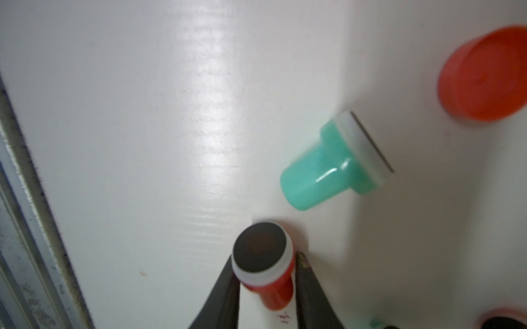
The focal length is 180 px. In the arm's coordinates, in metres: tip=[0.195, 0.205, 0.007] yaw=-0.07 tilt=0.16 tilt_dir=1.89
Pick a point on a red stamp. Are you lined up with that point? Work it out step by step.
Red stamp: pixel (274, 290)
Where the gripper would land: (269, 266)
Error right in the image: about 0.003 m
Error up in the image: about 0.010 m, ignoring height (the point only appears below the landing spot because of the viewpoint)
Image right, in the arm's axes = (cos(yaw), sin(yaw)) = (cos(-0.07), sin(-0.07)) = (0.998, -0.070)
Image up, in the arm's axes = (-sin(yaw), cos(yaw)) = (0.070, 0.998)
Move = error right * image right + error up * image up = 0.003 * (0.998, -0.070) + 0.010 * (0.070, 0.998) = (0.004, 0.010) m
Target = tip + move = (0.195, 0.205) + (0.004, 0.010) = (0.199, 0.215) m
Length of the move = sqrt(0.004^2 + 0.010^2) = 0.011 m
Lined up (within 0.02 m)? 0.011 < 0.02, so yes
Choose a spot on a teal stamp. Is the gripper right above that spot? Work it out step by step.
Teal stamp: pixel (322, 170)
Where the gripper would land: (269, 266)
Error right in the image: about 0.018 m
Error up in the image: about 0.055 m
Image right, in the arm's axes = (cos(yaw), sin(yaw)) = (cos(-0.07), sin(-0.07)) = (0.998, -0.070)
Image up, in the arm's axes = (-sin(yaw), cos(yaw)) = (0.070, 0.998)
Move = error right * image right + error up * image up = 0.018 * (0.998, -0.070) + 0.055 * (0.070, 0.998) = (0.022, 0.054) m
Target = tip + move = (0.195, 0.205) + (0.022, 0.054) = (0.217, 0.259) m
Length of the move = sqrt(0.022^2 + 0.054^2) = 0.058 m
Lined up (within 0.02 m)? 0.058 >= 0.02, so no
